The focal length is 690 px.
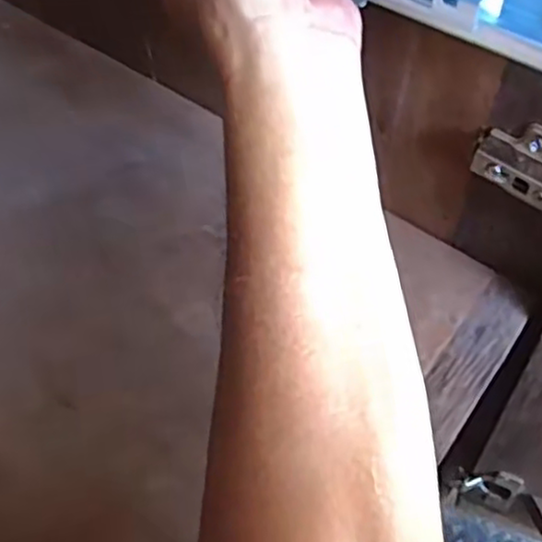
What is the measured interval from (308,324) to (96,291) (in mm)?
203

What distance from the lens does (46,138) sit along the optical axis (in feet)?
1.66

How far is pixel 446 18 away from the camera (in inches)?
11.04

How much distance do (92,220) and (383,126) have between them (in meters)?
0.19

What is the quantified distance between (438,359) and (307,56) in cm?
19.6

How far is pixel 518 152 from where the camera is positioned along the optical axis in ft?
1.16

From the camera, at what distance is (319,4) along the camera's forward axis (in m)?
0.29

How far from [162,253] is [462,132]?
193mm

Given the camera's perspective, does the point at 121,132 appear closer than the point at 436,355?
No

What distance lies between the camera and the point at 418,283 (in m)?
0.42

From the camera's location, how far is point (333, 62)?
286mm

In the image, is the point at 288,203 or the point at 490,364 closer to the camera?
the point at 288,203

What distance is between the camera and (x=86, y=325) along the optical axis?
401 millimetres

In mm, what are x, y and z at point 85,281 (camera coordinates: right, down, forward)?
(-106, 5, 422)

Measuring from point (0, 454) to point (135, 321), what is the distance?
0.09m

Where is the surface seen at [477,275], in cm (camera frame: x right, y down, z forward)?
(13.1, 0.2, 42.6)

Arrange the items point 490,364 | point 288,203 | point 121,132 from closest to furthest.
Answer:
point 288,203 → point 490,364 → point 121,132

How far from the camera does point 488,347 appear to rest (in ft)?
1.29

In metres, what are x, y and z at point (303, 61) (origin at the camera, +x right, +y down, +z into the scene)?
(0.014, -0.085, 0.278)

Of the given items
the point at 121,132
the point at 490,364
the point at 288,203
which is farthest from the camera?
the point at 121,132

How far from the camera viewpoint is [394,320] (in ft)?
0.87

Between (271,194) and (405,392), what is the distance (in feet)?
0.29
